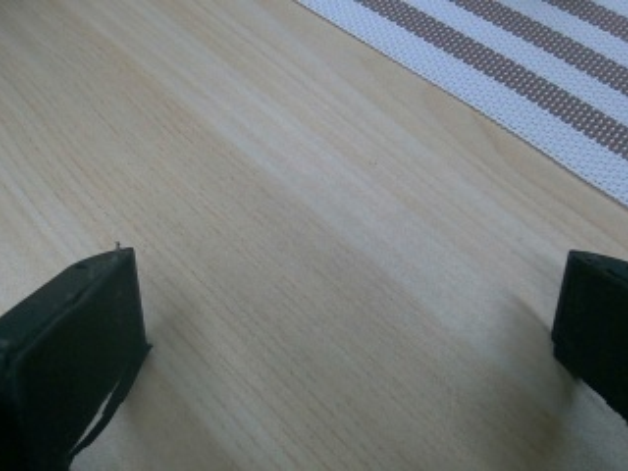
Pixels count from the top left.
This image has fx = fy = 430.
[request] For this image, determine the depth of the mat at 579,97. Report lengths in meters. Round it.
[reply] 0.13 m
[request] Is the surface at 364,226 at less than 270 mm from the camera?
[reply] yes
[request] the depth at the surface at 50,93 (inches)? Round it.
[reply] 5 in
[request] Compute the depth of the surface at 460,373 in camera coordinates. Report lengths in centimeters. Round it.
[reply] 9 cm
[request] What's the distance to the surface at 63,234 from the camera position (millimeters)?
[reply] 110 mm
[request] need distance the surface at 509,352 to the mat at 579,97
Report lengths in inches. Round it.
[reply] 3 in
